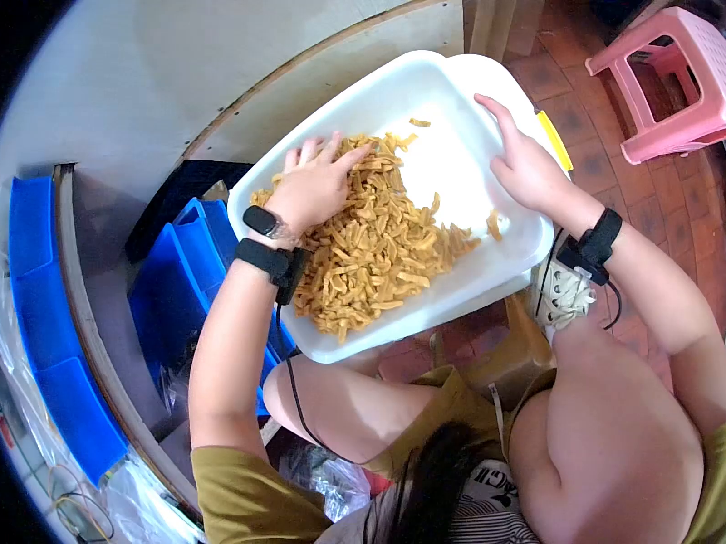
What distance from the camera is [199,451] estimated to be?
0.176 metres

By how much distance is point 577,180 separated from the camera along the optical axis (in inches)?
22.23

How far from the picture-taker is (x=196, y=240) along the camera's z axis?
491 millimetres

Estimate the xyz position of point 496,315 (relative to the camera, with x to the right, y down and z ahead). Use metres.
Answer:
(0.366, 0.121, 0.696)

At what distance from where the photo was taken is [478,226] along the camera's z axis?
408 mm

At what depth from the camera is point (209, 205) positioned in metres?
0.511

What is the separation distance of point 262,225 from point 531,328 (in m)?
0.511

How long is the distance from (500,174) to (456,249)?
0.558ft

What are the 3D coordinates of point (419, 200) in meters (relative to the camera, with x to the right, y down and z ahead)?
(0.090, -0.117, 0.432)

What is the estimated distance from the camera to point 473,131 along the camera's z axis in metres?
0.370

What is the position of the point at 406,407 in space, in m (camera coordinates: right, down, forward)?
(0.066, 0.222, 0.412)

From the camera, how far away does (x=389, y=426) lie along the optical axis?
1.252 ft

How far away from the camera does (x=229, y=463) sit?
17.5 centimetres

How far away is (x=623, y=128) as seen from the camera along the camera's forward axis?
46.6 cm
